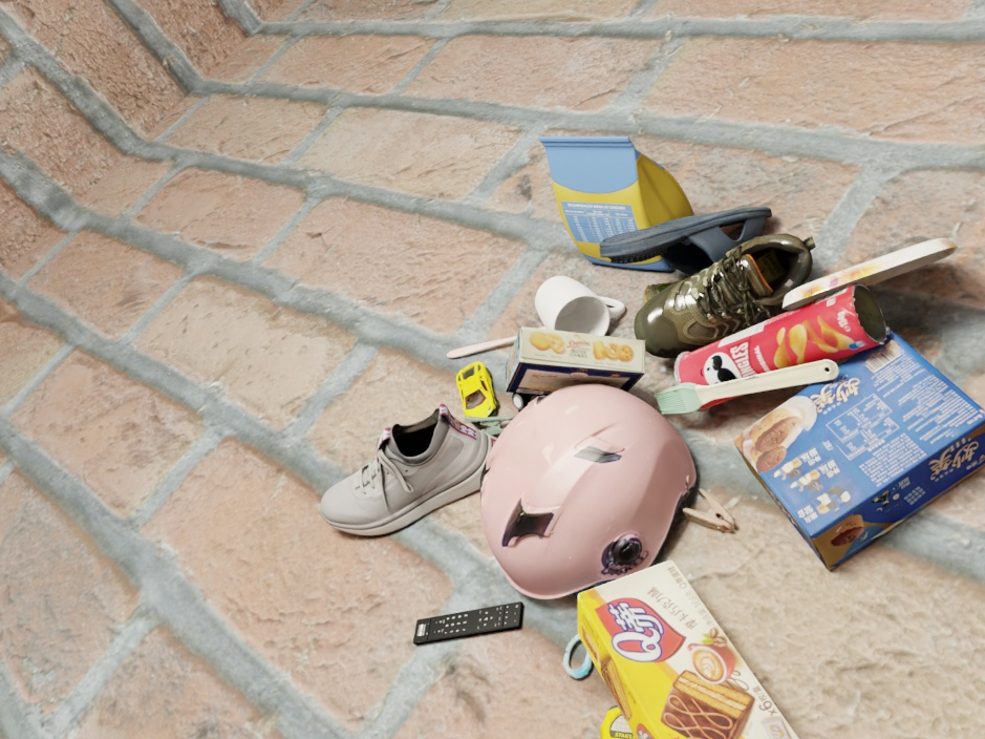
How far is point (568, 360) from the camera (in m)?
1.101
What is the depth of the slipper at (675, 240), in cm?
123.3
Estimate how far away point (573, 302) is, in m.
1.262
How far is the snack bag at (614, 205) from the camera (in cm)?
130.4
